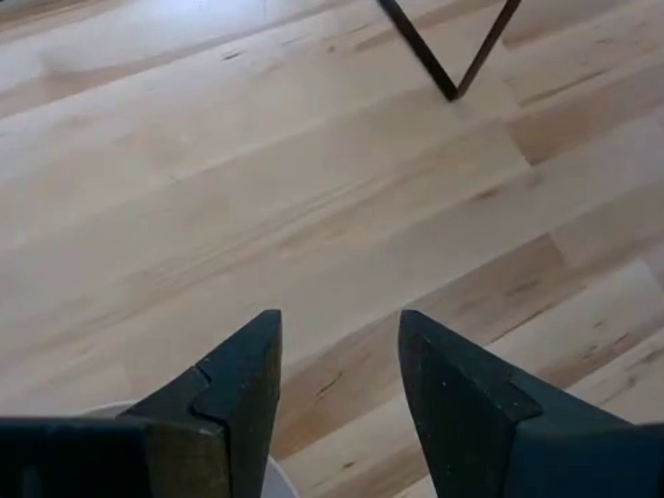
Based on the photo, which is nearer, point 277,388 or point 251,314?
point 277,388

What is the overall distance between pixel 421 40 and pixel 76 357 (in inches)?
12.67

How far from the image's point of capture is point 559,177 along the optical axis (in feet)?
1.070

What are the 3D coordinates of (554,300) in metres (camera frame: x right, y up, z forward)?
(0.142, -0.033, 0.295)

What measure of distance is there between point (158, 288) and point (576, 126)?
12.51 inches

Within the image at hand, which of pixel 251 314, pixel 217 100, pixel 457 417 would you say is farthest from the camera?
pixel 217 100

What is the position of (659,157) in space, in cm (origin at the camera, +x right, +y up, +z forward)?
(24.3, 6.8, 34.6)

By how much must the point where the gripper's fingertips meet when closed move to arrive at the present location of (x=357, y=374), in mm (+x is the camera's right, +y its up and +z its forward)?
(11, -53, 152)

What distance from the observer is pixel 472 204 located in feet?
1.013

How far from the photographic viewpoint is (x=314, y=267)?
0.278 meters

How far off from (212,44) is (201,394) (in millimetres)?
314

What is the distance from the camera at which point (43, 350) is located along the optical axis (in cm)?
23.9

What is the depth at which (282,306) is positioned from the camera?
0.268m

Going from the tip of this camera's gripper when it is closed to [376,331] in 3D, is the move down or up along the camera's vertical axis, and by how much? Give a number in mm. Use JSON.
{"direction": "down", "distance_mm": 29}

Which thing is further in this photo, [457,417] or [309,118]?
[309,118]

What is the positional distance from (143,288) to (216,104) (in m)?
0.135

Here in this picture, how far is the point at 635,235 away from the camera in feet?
1.050

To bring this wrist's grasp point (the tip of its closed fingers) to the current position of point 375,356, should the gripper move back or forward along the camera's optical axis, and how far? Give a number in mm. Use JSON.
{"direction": "forward", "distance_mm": 156}

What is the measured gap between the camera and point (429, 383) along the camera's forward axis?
8.7 centimetres

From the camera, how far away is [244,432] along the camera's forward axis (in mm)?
65

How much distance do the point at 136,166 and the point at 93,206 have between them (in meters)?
0.037

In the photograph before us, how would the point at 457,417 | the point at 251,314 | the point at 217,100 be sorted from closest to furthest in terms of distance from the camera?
the point at 457,417
the point at 251,314
the point at 217,100

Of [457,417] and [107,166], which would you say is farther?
[107,166]

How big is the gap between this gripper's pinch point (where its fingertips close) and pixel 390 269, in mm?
179

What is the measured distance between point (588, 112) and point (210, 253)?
299mm

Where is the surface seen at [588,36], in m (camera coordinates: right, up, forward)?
(0.208, 0.172, 0.374)

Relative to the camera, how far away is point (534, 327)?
0.287 metres
